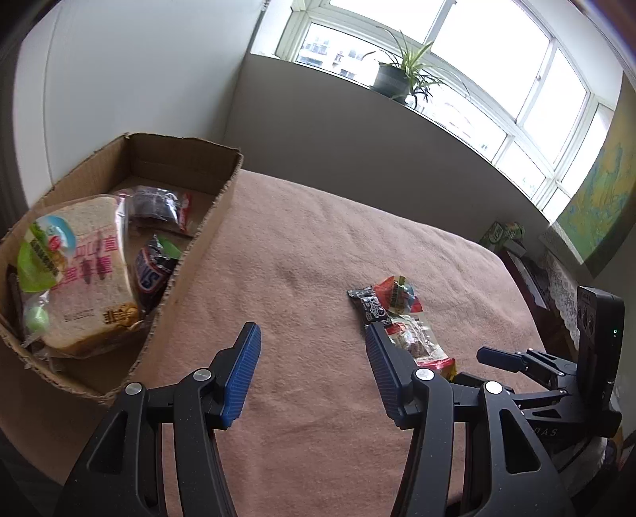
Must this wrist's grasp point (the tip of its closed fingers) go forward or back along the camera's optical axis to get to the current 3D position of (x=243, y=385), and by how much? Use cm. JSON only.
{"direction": "back", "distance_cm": 4.5}

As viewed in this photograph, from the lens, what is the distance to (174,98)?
0.297 m

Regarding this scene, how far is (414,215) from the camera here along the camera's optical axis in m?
0.842

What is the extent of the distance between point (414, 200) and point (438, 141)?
0.234 meters

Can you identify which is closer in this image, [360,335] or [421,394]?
[421,394]

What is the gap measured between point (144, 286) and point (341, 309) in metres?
0.167

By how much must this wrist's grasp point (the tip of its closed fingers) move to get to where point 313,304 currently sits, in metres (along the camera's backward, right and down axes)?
(-0.090, 0.000, 0.001)

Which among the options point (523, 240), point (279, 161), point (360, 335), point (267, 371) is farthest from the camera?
point (523, 240)

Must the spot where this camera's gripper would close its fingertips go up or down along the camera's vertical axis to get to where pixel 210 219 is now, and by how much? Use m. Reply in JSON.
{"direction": "up", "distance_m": 0.068}

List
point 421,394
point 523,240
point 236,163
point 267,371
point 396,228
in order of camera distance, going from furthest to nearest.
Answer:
1. point 523,240
2. point 396,228
3. point 236,163
4. point 267,371
5. point 421,394

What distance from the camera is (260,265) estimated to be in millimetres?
226

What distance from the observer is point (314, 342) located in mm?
194

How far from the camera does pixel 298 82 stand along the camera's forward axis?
0.547 metres

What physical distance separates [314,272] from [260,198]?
0.414ft

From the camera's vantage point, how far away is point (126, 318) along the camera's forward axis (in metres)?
0.110

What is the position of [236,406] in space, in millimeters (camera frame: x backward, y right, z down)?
(-75, -28, 51)

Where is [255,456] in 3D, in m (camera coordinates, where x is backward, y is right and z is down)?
(-0.118, -0.037, 0.122)

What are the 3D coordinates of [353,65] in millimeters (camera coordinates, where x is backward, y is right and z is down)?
(-1034, 224, -1132)

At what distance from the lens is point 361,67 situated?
103.9 cm

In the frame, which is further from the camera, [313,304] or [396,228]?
[396,228]

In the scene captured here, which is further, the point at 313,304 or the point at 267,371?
the point at 313,304

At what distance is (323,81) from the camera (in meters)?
0.545

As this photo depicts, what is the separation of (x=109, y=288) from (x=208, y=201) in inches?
6.66

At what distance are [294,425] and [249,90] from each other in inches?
30.02

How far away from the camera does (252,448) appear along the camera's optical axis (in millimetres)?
121

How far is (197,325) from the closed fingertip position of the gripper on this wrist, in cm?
9.6

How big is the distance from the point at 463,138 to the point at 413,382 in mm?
1773
